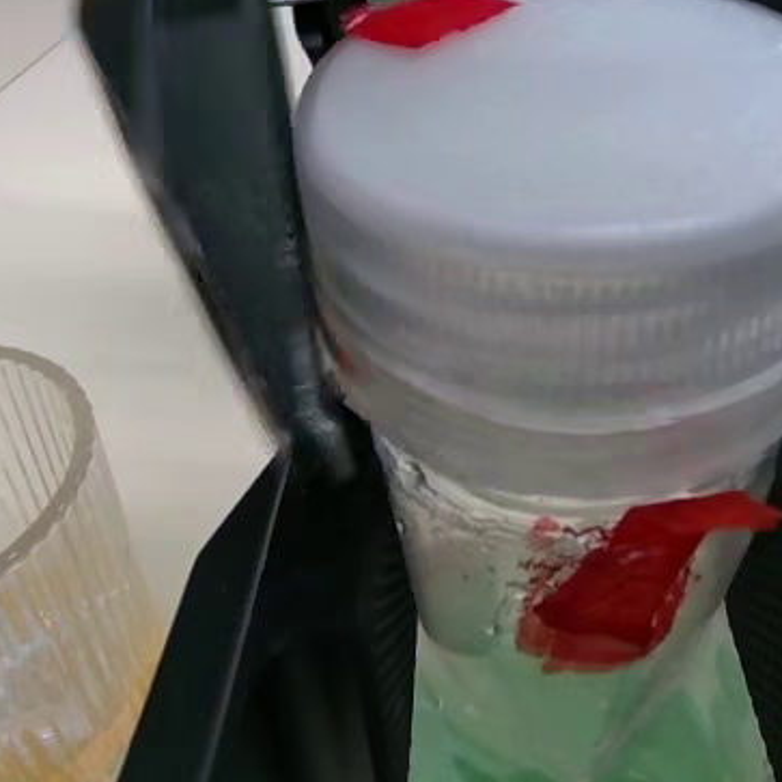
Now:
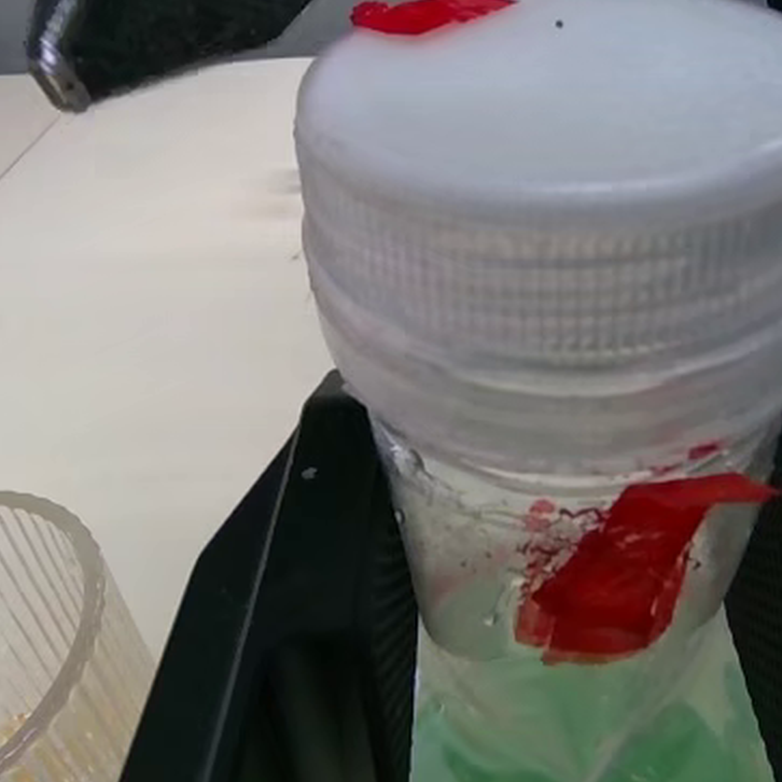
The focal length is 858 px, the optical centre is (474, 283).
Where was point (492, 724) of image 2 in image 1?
on the gripper
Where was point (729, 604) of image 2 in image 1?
on the gripper
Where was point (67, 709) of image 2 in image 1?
[47, 543]
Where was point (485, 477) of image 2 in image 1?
moved
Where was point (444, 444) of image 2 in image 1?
moved
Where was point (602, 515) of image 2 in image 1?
moved
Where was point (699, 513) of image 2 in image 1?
on the gripper
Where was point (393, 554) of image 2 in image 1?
on the gripper
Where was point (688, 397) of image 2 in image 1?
moved
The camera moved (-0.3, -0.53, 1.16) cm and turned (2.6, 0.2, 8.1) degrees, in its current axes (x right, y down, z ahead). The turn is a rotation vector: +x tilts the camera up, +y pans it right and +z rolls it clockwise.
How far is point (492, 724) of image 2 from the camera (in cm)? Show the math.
Same point in image 1: it moves with the camera, so can't triangulate
Depth by eye ~ 7.7 cm
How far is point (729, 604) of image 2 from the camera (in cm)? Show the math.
Same point in image 1: it moves with the camera, so can't triangulate
Depth by eye ~ 7.4 cm
